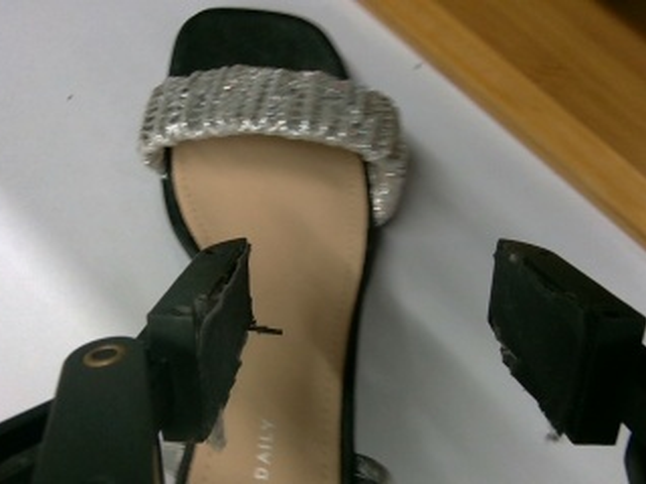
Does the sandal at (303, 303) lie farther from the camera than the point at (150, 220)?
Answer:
no
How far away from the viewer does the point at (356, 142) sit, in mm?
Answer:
~141 mm
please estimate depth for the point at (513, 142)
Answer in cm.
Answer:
~20 cm
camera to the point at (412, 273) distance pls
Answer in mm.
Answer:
~183 mm
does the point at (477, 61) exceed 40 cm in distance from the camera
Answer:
no
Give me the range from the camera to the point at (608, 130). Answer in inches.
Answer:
~7 in
